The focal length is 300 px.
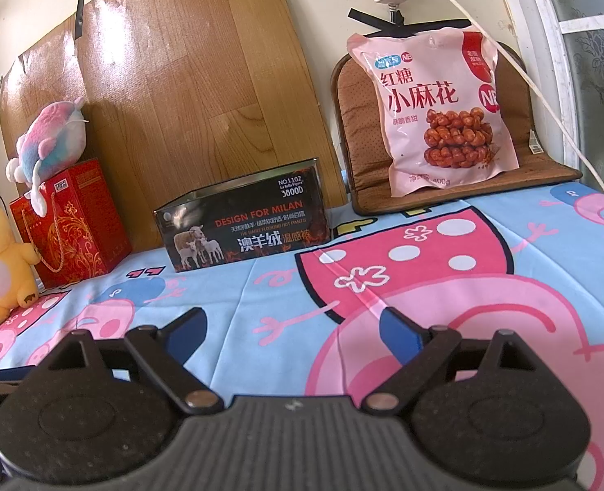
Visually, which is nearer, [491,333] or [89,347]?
[89,347]

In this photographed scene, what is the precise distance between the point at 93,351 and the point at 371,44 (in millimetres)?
425

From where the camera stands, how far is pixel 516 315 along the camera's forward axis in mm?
145

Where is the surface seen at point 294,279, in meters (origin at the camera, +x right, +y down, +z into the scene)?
(-0.006, 0.030, 0.265)

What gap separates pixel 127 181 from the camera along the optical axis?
0.49 meters

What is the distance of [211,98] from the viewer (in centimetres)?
42.2

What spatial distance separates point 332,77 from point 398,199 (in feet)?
0.70

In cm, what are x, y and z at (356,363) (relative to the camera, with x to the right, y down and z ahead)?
(3.1, 6.6, 15.8)

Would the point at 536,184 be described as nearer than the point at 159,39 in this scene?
Yes

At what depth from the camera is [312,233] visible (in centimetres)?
32.1

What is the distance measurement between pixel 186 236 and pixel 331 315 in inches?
8.30

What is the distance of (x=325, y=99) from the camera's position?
0.43 metres

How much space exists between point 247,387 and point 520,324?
0.535 ft

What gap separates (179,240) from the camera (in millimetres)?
340

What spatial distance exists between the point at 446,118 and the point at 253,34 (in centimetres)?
30.2

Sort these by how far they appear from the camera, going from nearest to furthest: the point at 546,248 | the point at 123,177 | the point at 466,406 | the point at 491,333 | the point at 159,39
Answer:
the point at 466,406 → the point at 491,333 → the point at 546,248 → the point at 159,39 → the point at 123,177

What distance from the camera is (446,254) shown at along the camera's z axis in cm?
23.2

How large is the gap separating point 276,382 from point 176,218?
24.0 cm

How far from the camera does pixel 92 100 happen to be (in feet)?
1.38

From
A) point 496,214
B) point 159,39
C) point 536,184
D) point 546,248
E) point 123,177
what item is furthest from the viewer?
point 123,177

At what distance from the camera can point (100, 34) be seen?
36.5cm

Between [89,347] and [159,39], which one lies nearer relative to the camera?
[89,347]

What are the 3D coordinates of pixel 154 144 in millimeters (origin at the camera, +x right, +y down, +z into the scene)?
(-254, -174, 459)
